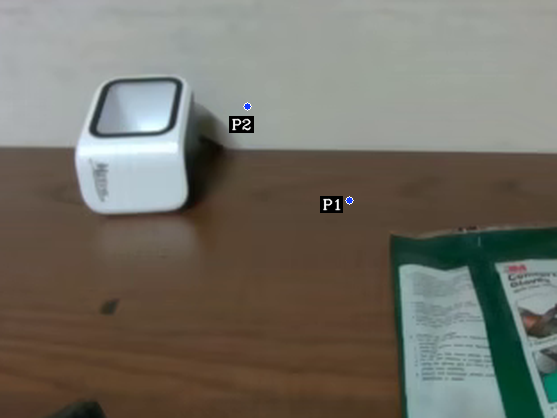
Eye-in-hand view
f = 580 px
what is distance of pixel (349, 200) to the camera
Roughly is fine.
Along the camera's viewing axis, pixel (349, 200) is 523 millimeters out.

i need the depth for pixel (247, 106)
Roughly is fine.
Pixel (247, 106) is at a depth of 622 millimeters.

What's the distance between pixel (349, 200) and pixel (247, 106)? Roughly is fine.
The estimated distance from pixel (247, 106) to pixel (349, 200) is 169 millimeters.

